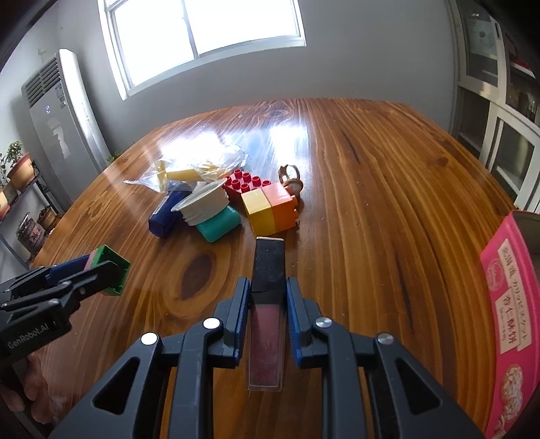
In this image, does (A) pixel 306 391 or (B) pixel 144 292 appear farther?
(B) pixel 144 292

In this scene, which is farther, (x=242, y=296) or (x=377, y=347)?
(x=242, y=296)

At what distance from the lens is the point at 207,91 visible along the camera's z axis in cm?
102.8

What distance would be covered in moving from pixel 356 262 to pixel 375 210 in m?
0.07

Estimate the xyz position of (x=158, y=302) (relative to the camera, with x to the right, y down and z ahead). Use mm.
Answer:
(-93, 61, 154)

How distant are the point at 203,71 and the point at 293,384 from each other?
4.600 feet

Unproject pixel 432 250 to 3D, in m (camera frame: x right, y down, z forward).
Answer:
(0.147, 0.017, 0.139)

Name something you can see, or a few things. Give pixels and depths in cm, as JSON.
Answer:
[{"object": "lip-gloss tube", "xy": [266, 304], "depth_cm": 10.6}]

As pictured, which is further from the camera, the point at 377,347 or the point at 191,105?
the point at 191,105

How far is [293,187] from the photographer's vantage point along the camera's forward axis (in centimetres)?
20.3

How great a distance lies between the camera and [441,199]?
17.7 cm

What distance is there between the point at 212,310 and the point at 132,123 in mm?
1714

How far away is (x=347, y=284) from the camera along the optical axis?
139 mm

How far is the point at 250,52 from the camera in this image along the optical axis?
832mm

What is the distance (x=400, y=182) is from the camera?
0.679ft

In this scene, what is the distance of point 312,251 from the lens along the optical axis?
166 millimetres

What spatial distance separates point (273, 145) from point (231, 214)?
19.0 cm

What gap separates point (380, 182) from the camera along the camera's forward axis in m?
0.21
